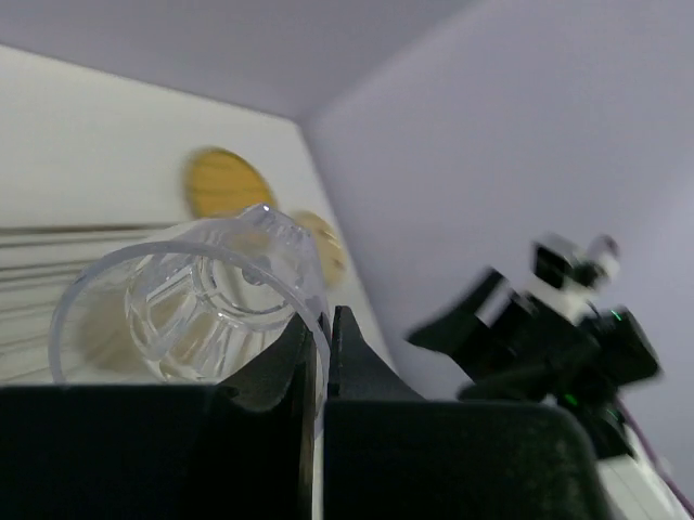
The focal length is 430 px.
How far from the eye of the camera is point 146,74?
2.018ft

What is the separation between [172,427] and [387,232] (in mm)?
884

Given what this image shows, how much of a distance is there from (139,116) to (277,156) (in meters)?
0.29

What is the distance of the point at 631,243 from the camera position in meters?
0.69

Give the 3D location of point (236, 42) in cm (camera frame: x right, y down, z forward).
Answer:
(-16.1, -32.6, 62.3)

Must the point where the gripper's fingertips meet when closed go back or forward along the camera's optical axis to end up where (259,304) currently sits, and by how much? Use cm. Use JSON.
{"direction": "forward", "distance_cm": 6.1}

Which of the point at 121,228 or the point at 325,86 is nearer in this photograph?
the point at 121,228

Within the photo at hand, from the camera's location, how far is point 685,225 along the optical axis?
65.6cm

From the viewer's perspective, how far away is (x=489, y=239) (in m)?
0.80

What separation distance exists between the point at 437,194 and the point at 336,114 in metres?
0.29

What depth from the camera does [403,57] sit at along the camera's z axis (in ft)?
2.75

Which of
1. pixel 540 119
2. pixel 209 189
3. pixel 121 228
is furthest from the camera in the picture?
pixel 540 119

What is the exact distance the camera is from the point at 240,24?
1.928 ft

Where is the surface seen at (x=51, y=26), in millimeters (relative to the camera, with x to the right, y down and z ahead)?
(-335, -269, 479)

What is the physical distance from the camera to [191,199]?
0.61m

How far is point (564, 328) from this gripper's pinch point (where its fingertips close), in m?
0.29

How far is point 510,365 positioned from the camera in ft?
1.25

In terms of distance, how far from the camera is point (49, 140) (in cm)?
48.0

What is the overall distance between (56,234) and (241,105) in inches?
17.94

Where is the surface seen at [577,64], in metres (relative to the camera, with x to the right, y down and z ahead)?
(0.382, -0.327, 0.691)

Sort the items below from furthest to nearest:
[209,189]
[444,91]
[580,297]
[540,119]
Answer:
[444,91]
[540,119]
[209,189]
[580,297]

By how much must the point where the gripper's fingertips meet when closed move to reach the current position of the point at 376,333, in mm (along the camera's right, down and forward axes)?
(73, 132, 757)

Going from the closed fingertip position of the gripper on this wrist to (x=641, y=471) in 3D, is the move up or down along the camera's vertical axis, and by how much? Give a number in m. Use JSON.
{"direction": "down", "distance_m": 0.189}

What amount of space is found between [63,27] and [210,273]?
0.47 metres

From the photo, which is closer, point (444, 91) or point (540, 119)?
point (540, 119)

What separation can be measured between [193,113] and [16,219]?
0.34m
